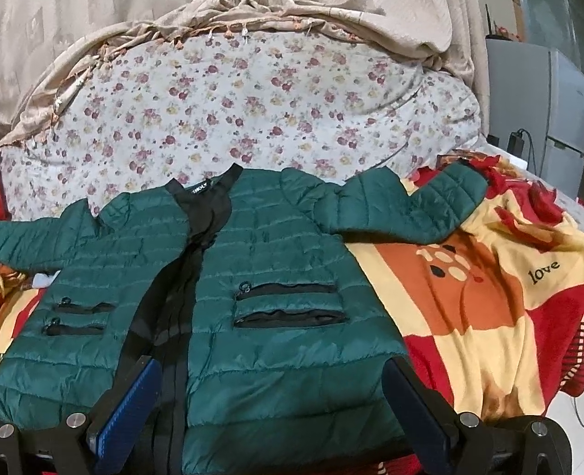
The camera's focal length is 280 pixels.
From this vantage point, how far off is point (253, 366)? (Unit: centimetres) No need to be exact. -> Approximately 22 centimetres.
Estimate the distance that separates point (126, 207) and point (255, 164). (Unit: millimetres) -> Approximately 301 millimetres.
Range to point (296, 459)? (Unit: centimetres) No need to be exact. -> Approximately 16 centimetres.
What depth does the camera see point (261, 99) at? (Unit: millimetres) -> Approximately 643 millimetres.
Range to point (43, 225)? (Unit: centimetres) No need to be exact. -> Approximately 48 centimetres.
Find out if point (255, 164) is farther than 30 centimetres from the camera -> Yes.
